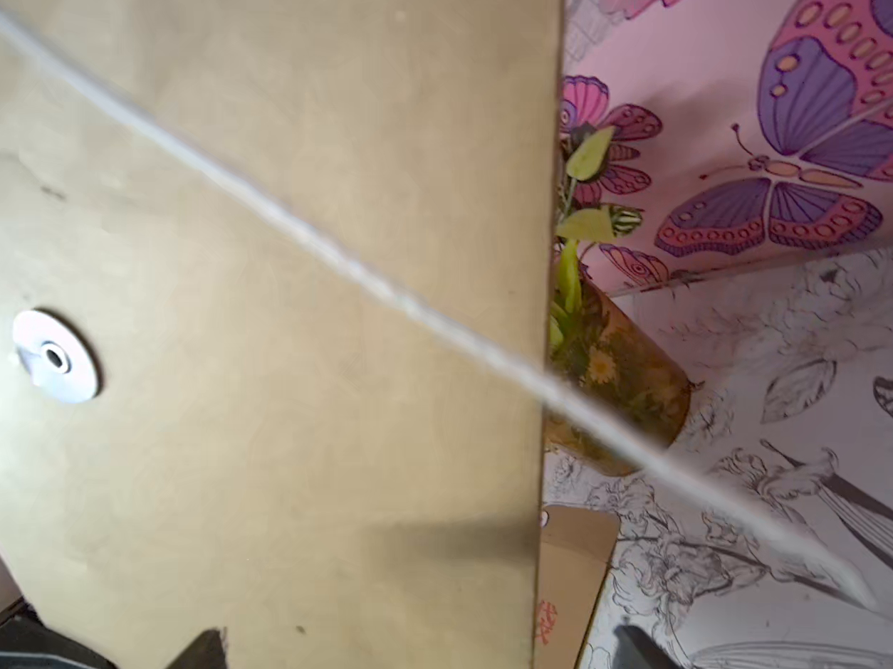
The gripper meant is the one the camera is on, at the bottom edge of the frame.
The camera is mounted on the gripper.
Question: What is the current distance between the fingertips and the white button disc @ <55, 357> in centimetres? Round it.
Answer: 13 cm

